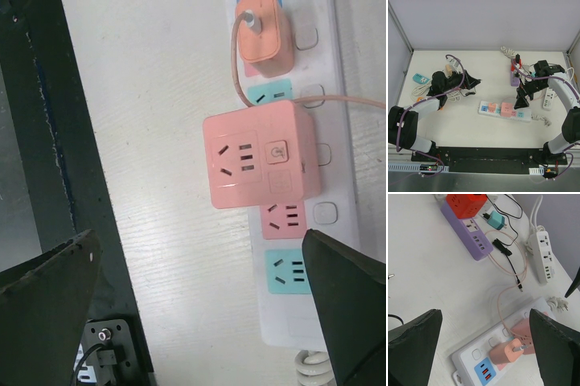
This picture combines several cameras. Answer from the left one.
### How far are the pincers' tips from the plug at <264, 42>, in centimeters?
Approx. 13.4 cm

